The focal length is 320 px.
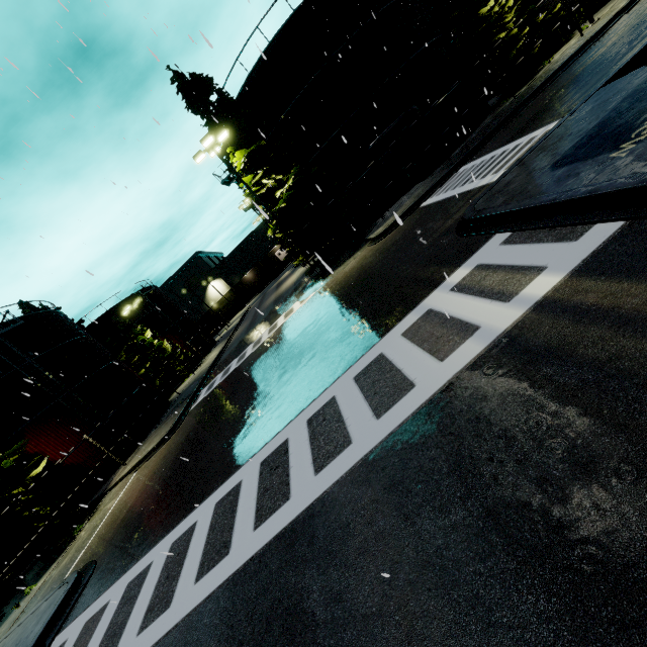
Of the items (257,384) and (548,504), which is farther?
(257,384)

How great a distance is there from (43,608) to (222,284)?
6774cm

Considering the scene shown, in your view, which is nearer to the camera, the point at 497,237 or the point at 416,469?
the point at 416,469

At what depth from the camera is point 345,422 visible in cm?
596

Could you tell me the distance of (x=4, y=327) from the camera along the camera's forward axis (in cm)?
2181

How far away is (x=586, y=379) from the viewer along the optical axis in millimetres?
3268

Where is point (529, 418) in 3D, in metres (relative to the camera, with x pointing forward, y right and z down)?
(3.40, 2.16, 0.99)

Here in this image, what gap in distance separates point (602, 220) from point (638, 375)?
316 cm

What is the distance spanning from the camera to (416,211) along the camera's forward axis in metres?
16.0

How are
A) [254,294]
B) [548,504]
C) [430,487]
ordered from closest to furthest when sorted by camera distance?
[548,504] < [430,487] < [254,294]

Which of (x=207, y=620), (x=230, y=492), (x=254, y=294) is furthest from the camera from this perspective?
(x=254, y=294)

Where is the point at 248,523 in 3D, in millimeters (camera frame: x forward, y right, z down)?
(5738, -1336, 3542)

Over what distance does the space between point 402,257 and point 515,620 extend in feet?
33.9

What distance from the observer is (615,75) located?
29.6 ft

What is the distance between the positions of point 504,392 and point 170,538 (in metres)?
8.11

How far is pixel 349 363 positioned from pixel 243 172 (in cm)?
1733

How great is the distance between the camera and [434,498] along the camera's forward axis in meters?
3.49

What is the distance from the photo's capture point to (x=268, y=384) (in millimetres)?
11578

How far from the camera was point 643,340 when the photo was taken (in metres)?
3.16

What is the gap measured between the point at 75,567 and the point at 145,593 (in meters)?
8.17

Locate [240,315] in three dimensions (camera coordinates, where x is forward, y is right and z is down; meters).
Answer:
(67.31, -17.35, -1.58)

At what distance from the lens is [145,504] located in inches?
444
